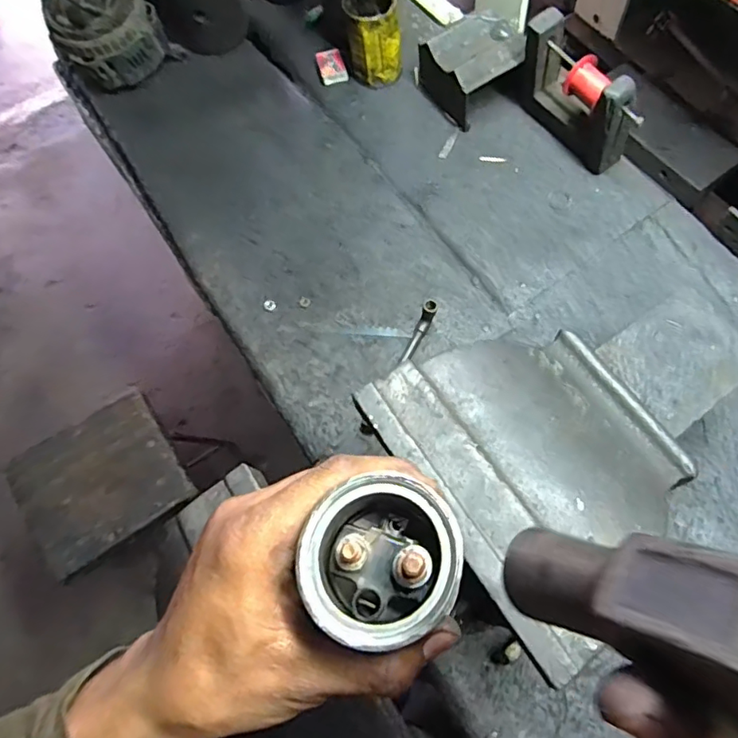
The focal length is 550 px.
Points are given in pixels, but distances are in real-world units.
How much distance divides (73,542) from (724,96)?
1.573m

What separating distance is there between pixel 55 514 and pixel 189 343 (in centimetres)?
75.3

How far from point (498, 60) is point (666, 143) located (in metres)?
0.410

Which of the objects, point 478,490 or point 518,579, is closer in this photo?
point 518,579

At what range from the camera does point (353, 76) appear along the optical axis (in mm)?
820

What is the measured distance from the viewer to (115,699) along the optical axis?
0.250 m

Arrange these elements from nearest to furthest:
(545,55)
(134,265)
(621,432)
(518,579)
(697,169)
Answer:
(518,579)
(621,432)
(545,55)
(697,169)
(134,265)

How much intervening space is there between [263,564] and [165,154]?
778mm

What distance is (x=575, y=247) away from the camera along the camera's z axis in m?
0.686

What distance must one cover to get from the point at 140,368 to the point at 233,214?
1066 mm

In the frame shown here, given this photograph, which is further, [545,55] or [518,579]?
[545,55]

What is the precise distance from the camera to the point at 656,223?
2.230 ft

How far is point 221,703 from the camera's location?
0.229 m

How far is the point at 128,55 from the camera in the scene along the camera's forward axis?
32.50 inches

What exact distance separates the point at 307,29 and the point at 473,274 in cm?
54.7

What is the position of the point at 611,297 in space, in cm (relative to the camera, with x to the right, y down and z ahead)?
(30.7, -9.1, 65.3)

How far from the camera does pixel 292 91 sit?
84.4cm

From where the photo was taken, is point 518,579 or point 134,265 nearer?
point 518,579

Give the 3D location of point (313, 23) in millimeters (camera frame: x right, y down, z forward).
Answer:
(-90, -576, 886)

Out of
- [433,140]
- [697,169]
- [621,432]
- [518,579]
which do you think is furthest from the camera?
[697,169]

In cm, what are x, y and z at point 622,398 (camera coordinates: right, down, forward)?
(20.0, 2.3, 41.0)

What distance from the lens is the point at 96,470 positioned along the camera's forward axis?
1020 mm

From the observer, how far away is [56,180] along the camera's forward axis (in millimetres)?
1949
